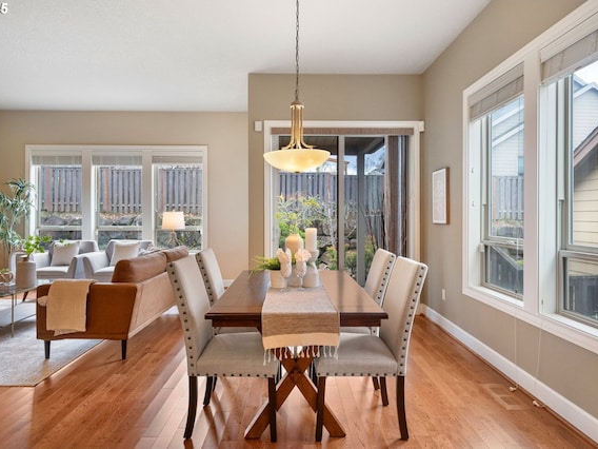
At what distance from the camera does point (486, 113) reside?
10.6 feet

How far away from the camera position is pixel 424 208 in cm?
471

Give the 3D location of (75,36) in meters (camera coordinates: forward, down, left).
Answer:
(3.77, -1.86, 2.21)

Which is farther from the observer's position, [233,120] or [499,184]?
[233,120]

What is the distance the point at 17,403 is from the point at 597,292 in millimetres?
3605

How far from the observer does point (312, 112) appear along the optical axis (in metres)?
4.73

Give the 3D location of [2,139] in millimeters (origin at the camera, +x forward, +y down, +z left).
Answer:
(6515, -1448, 5061)

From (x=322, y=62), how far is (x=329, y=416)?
3718 millimetres

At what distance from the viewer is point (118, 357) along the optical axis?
3.26 metres

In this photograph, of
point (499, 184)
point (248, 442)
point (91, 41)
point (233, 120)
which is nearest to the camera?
point (248, 442)

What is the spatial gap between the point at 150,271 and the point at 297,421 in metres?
2.06

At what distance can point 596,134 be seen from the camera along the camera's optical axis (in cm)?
220

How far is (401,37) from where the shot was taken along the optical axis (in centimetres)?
380

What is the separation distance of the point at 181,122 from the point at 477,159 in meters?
4.88

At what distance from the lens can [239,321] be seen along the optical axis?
1.85 meters

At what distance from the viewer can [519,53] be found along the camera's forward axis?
273 centimetres

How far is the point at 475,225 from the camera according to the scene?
3534 mm

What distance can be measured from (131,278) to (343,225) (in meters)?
2.65

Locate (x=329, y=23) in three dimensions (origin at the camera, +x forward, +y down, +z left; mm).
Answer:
(3535, -1850, -277)

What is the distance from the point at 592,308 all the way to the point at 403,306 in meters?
1.16

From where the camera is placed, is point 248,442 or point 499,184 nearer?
point 248,442

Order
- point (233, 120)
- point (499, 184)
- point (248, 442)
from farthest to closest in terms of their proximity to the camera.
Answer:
point (233, 120) > point (499, 184) > point (248, 442)

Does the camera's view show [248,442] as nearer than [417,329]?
Yes
